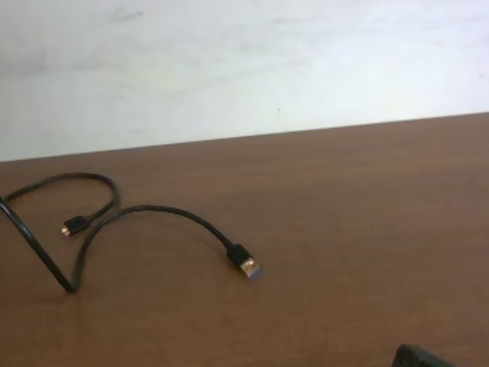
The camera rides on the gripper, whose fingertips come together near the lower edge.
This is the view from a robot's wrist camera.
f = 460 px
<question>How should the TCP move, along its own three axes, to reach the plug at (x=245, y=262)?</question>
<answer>Right: 5.4 cm; down: 13.8 cm; forward: 24.8 cm.</answer>
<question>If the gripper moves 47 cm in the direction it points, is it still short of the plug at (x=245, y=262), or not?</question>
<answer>Nope.</answer>
